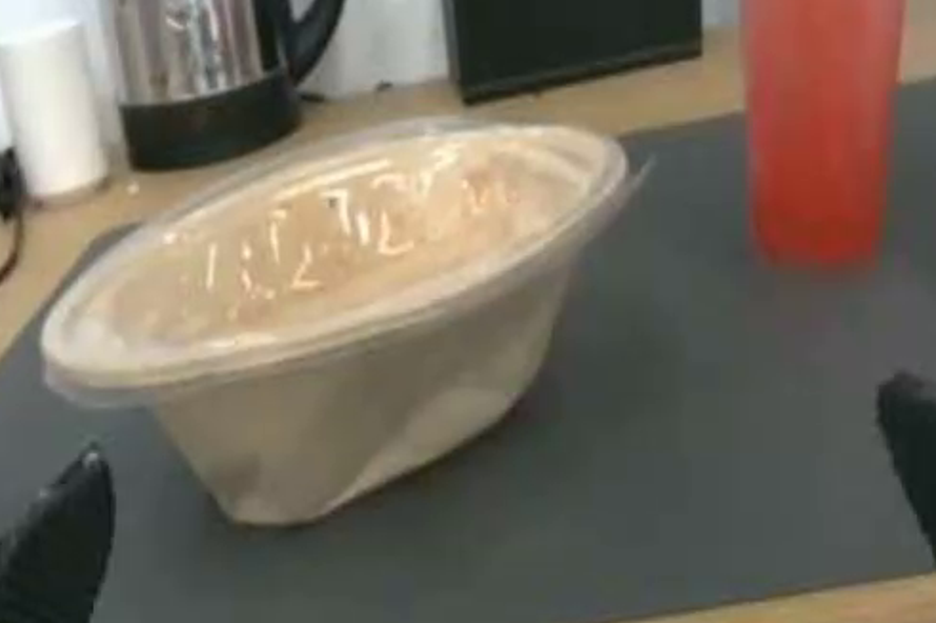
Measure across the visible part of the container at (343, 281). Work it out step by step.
Actual span ≈ 12.7 cm
Edge pixels: (283, 160), (432, 458)
Apparent span = √((432 - 283)² + (458 - 160)²) = 333 px
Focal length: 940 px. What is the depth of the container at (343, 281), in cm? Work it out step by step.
Depth = focal length · actual span / apparent span = 940 · 12.7 / 333 = 35.8 cm
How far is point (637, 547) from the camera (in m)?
0.284
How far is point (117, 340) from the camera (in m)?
0.296
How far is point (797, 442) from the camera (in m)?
0.312
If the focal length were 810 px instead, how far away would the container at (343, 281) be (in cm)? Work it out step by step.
Depth = focal length · actual span / apparent span = 810 · 12.7 / 333 = 30.9 cm
